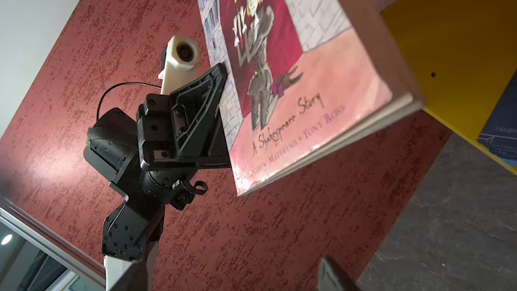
Q1. how much distance between gripper fingers and the book at (321, 83)
[m] Tell me briefly.
A1. Approximately 0.085 m.

